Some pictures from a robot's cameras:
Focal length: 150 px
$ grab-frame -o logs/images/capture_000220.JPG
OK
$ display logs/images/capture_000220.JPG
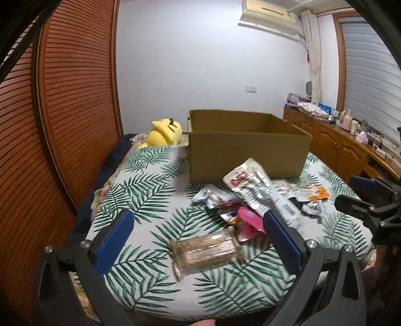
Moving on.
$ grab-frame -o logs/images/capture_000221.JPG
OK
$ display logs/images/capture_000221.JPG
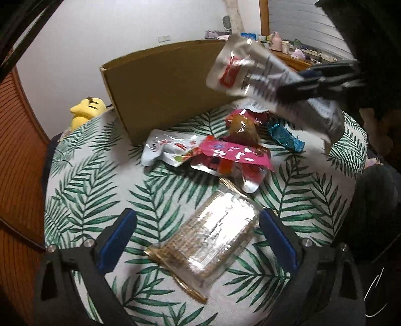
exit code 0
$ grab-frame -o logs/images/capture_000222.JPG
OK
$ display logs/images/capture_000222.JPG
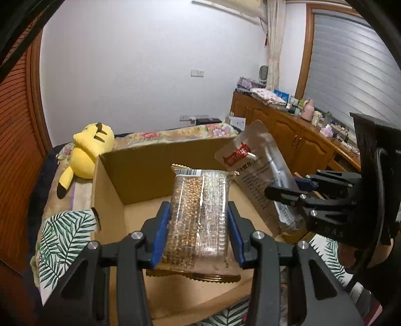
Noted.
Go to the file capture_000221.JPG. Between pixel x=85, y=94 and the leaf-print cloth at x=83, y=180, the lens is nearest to the leaf-print cloth at x=83, y=180.
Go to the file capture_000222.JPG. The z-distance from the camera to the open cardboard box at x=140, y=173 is 0.259 m.
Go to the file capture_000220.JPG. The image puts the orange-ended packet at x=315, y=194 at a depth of 0.268 m.
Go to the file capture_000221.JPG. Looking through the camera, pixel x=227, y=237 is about 0.105 m away.
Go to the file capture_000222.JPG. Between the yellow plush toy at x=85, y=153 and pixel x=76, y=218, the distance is 0.486 m.
